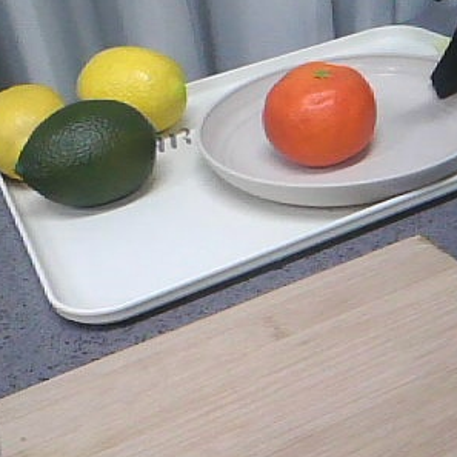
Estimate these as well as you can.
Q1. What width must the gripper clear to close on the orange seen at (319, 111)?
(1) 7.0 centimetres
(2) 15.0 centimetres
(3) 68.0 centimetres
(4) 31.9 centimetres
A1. (1) 7.0 centimetres

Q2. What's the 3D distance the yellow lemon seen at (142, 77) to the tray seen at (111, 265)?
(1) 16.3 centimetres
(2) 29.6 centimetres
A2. (1) 16.3 centimetres

